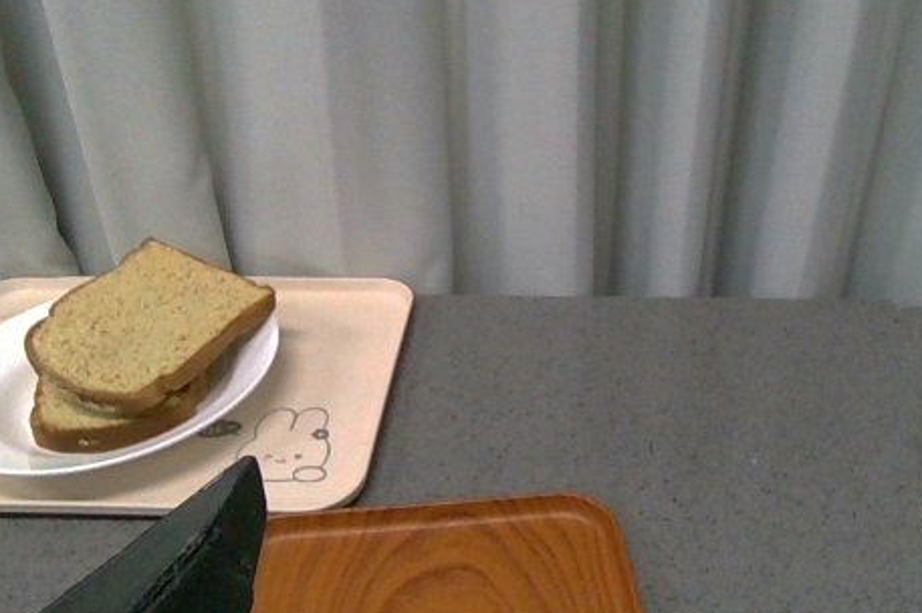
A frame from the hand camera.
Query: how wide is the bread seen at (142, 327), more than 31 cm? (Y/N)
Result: N
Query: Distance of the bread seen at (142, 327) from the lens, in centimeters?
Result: roughly 52.3 cm
